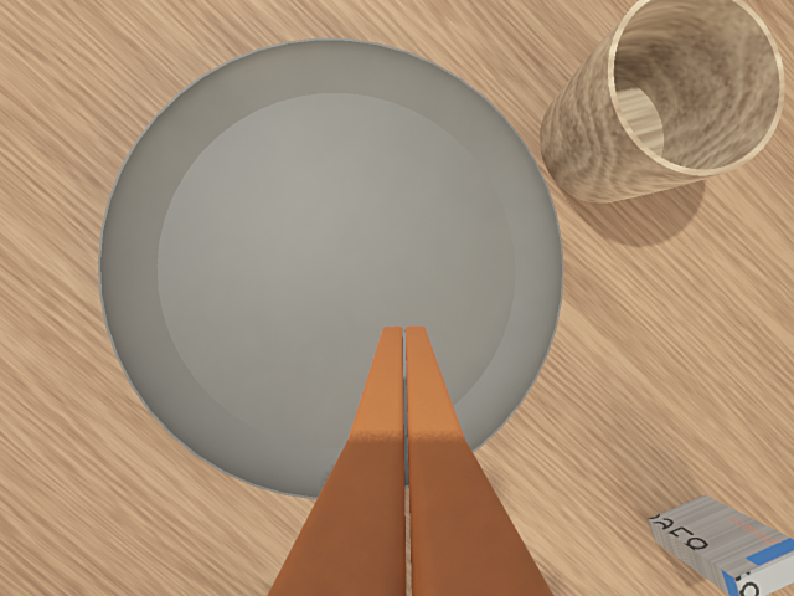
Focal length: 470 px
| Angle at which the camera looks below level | 82 deg |
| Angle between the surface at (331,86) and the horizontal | 28 deg |
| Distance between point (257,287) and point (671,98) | 20.9 cm |
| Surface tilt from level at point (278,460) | 32 deg |
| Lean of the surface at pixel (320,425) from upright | 90 deg |
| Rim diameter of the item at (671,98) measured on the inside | 6.6 cm |
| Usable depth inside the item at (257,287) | 1.3 cm |
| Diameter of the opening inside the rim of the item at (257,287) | 19.3 cm |
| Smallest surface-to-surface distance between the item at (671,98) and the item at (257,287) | 1.1 cm |
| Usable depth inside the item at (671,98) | 5.7 cm |
